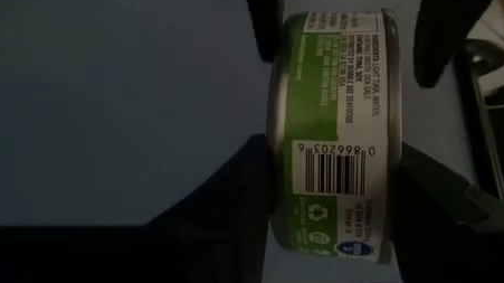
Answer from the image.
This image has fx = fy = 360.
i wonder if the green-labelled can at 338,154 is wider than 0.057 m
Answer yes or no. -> no
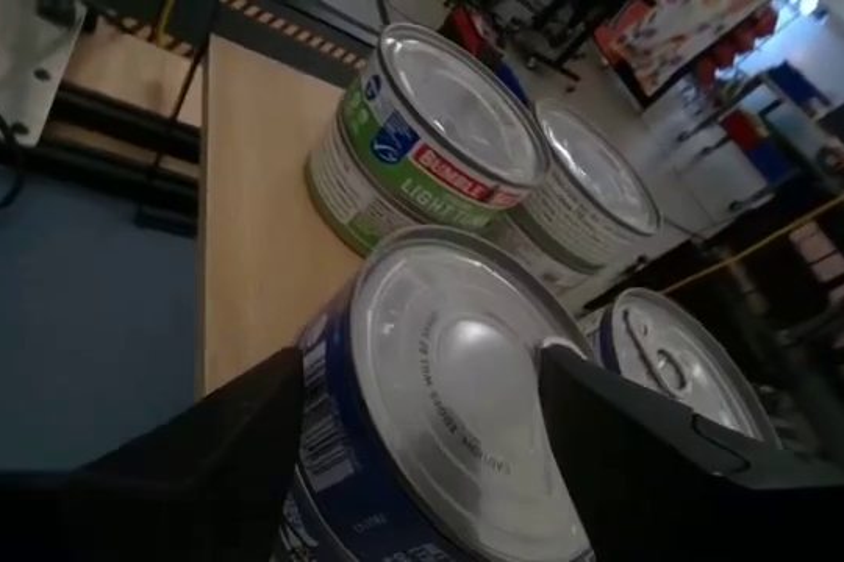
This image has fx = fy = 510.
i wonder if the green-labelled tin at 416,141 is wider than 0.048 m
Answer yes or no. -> yes
